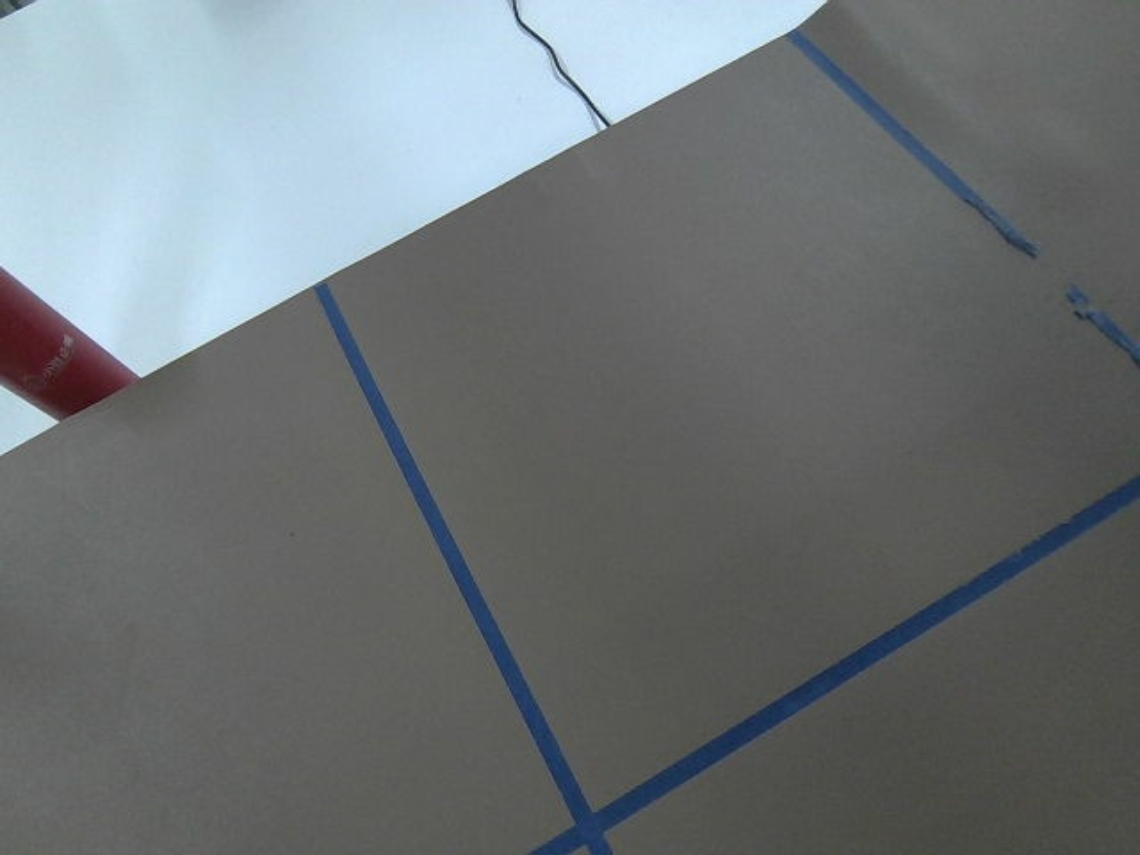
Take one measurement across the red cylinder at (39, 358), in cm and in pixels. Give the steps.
Actual size ≈ 5.9 cm
Endpoints: (15, 390), (68, 323)
Size in the image = √((68 − 15)² + (390 − 323)²) = 85 px
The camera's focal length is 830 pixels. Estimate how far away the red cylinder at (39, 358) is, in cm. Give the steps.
Depth = focal length × actual size / size in the image = 830 × 5.9 / 85 = 57.6 cm
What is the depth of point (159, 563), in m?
0.517
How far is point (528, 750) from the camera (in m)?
0.436
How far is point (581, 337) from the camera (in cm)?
54.1
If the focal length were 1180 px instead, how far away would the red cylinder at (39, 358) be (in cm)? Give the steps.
Depth = focal length × actual size / size in the image = 1180 × 5.9 / 85 = 81.9 cm
